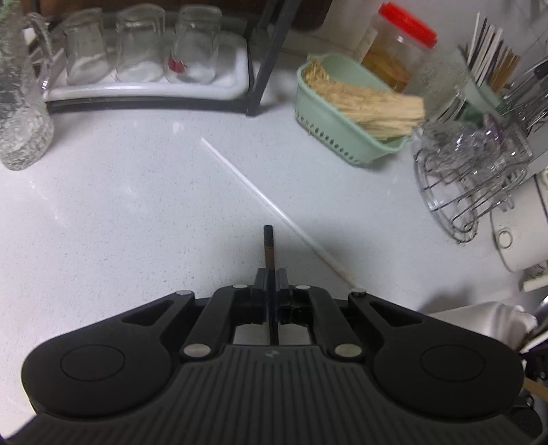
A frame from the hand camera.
the tray near (x=144, y=89) or the surface at (x=409, y=256) nearer to camera
(A) the tray near (x=144, y=89)
(B) the surface at (x=409, y=256)
Answer:
(A) the tray near (x=144, y=89)
How far into the scene is the white chopstick near (x=260, y=195), counting from the camera?
(A) 13.1 centimeters
(B) 4.2 centimeters
(C) 7.4 centimeters
(D) 23.0 centimeters
Answer:
(D) 23.0 centimeters
Give the depth of the red-lidded jar near (x=401, y=45) relative to the camera.
(A) 204.1 centimeters
(B) 100.6 centimeters
(C) 49.6 centimeters
(D) 24.4 centimeters
Answer:
(D) 24.4 centimeters
Tell me the distance between the camera and the surface at (x=184, y=71).
(A) 48.9 centimeters
(B) 23.2 centimeters
Answer:
(B) 23.2 centimeters
Depth reading at the surface at (x=474, y=152)?
(A) 12.5 centimeters
(B) 26.3 centimeters
(C) 8.6 centimeters
(D) 18.1 centimeters
Answer:
(B) 26.3 centimeters
Who's closer to the camera, the surface at (x=125, y=125) or the surface at (x=373, y=48)?
(A) the surface at (x=125, y=125)
(B) the surface at (x=373, y=48)
Answer:
(A) the surface at (x=125, y=125)
What's the depth to the surface at (x=254, y=62)?
(A) 20.3 centimeters
(B) 13.2 centimeters
(C) 31.3 centimeters
(D) 8.5 centimeters
Answer:
(C) 31.3 centimeters
Distance of the surface at (x=190, y=216) from the lens?
(A) 34.4 centimeters
(B) 20.2 centimeters
(C) 11.8 centimeters
(D) 58.6 centimeters
Answer:
(B) 20.2 centimeters
